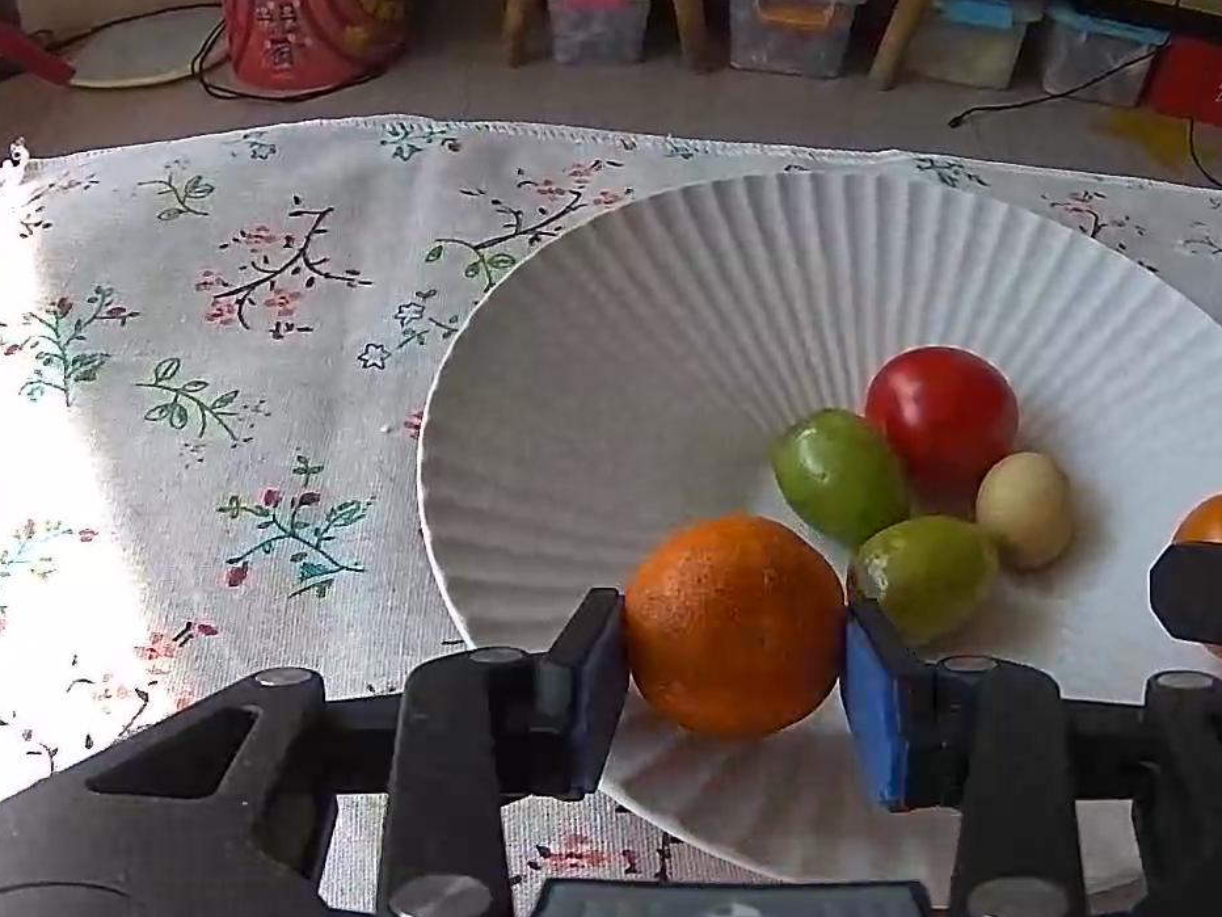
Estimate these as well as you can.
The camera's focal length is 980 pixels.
the red tomato at (x=943, y=409) physical width	1.4 inches
the red tomato at (x=943, y=409) depth value	8.9 inches
viewer distance to the white ribbed plate at (x=762, y=280)	10.4 inches
the flowered tablecloth at (x=108, y=348) camera range	9.6 inches
